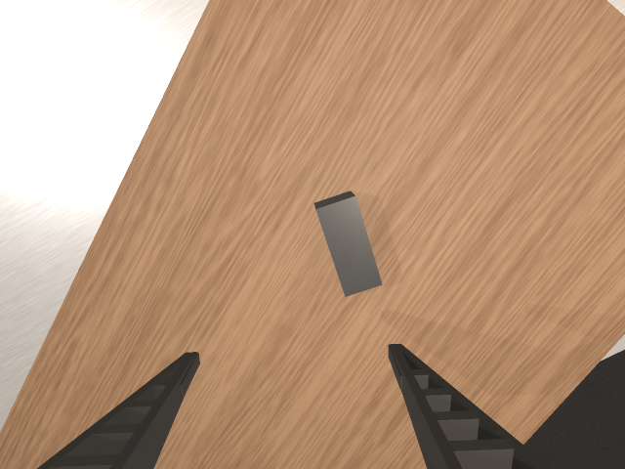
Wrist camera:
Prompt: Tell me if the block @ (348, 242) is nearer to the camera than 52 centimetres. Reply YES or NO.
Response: YES

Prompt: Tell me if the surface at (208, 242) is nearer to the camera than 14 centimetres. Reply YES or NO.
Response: NO

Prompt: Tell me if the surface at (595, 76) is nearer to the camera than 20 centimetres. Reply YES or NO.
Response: NO

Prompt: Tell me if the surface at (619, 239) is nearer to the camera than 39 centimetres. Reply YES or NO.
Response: YES

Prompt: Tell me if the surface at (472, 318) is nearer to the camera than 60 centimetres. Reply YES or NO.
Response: YES

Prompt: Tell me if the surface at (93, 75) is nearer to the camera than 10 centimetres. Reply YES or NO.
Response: NO

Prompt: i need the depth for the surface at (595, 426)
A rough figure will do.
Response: 120 centimetres

